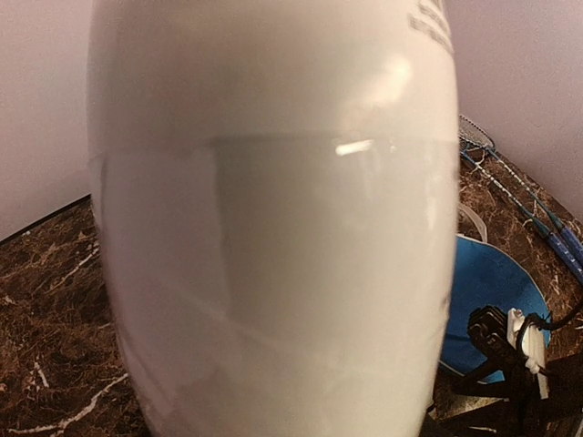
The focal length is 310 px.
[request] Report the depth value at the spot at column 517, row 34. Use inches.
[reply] 20.0 in
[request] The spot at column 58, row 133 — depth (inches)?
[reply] 14.9 in
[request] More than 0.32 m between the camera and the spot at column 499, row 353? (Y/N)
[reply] N
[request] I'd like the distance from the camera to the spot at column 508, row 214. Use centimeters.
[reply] 49.4 cm
